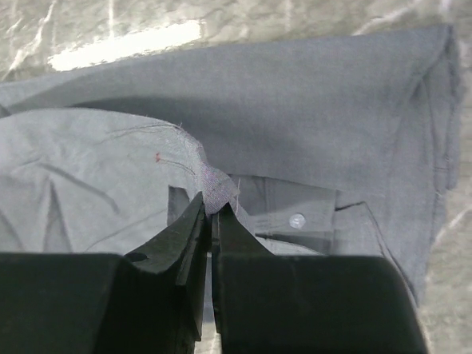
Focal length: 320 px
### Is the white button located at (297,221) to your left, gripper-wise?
no

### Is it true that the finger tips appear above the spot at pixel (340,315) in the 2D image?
yes

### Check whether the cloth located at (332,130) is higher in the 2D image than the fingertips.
yes

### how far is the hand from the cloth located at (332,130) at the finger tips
12.2 cm

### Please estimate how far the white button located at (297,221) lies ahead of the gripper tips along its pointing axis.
4.3 cm

